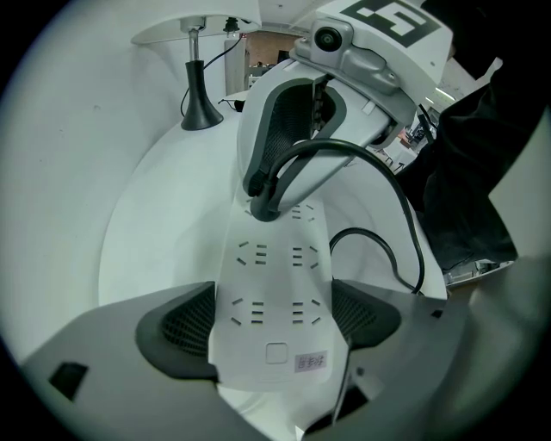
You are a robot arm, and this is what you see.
Of the two, the surface at (387, 189) and the surface at (268, 158), the farther is the surface at (387, 189).
The nearer to the camera, of the surface at (207, 226) and the white power strip located at (273, 257), is the white power strip located at (273, 257).
The camera's distance to the surface at (298, 249) comes out to 12 cm.
A string stretched from the surface at (286, 214) to the white power strip located at (273, 257) would measure 5 cm.
Measured from the camera, the surface at (302, 193) is 8 cm away.
Straight-line distance, the surface at (387, 189) to the surface at (344, 109): 25 cm.
In camera coordinates, the surface at (286, 214) has a depth of 13 cm.
